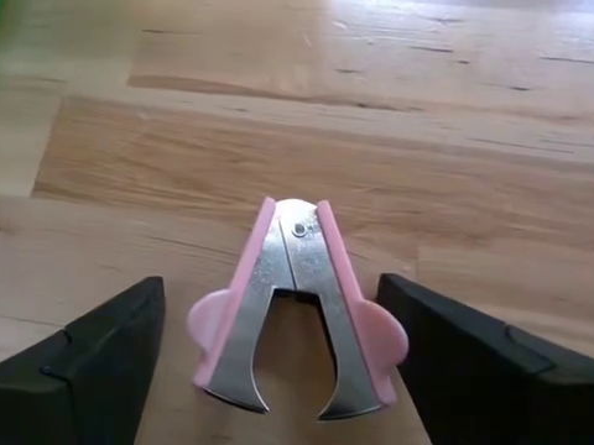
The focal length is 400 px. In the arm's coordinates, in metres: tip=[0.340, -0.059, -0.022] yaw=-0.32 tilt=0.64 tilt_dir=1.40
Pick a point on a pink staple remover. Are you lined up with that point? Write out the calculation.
Pink staple remover: pixel (295, 261)
Where the gripper would land, going straight down: (280, 292)
Offset right in the picture ≈ 0.003 m
Offset up in the picture ≈ 0.005 m
Picture right, in the arm's axes = (cos(yaw), sin(yaw)) = (cos(-0.32), sin(-0.32)) = (0.949, -0.315)
Picture up, in the arm's axes = (-sin(yaw), cos(yaw)) = (0.315, 0.949)
Move = offset right × picture right + offset up × picture up = 0.003 × (0.949, -0.315) + 0.005 × (0.315, 0.949) = (0.004, 0.004) m
Goal = tip + move = (0.340, -0.059) + (0.004, 0.004) = (0.344, -0.055) m
Distance to move = √(0.004² + 0.004²) = 0.006 m
Lined up (within 0.02 m)? 0.006 < 0.02, so yes
